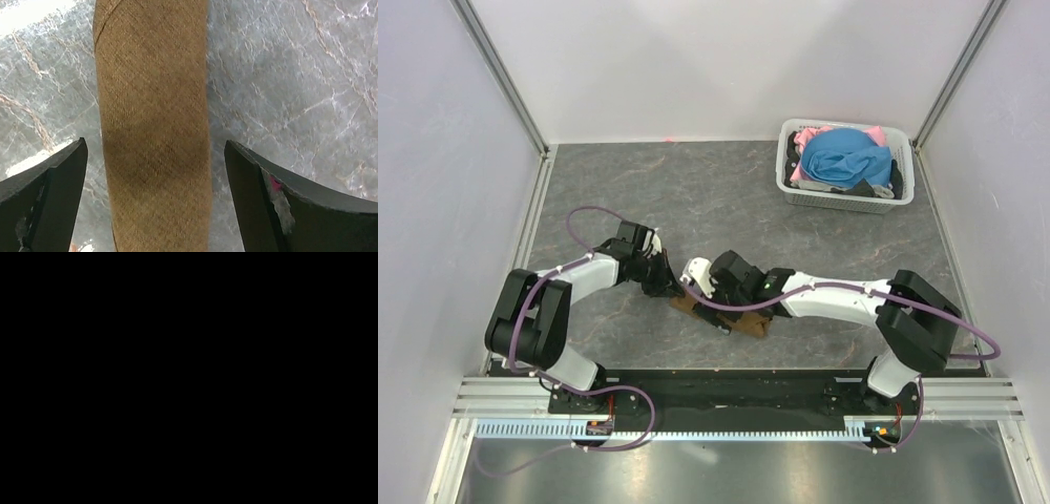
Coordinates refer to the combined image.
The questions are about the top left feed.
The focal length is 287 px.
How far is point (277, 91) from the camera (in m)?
0.189
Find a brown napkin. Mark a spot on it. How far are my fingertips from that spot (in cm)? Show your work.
Where the fingertips would meet: pixel (155, 147), depth ≈ 14.9 cm
Brown napkin: pixel (154, 99), depth ≈ 15.3 cm
Ahead = object depth - fingertip depth = 15.3 - 14.9 = 0.4 cm
Right of the fingertips ≈ -0.1 cm
Down from the fingertips ≈ -2.5 cm
Straight-line distance = √(ahead² + right² + down²) = √(0.4² + (-0.1)² + (-2.5)²) = 2.5 cm
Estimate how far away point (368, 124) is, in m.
0.201
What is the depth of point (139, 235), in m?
0.166
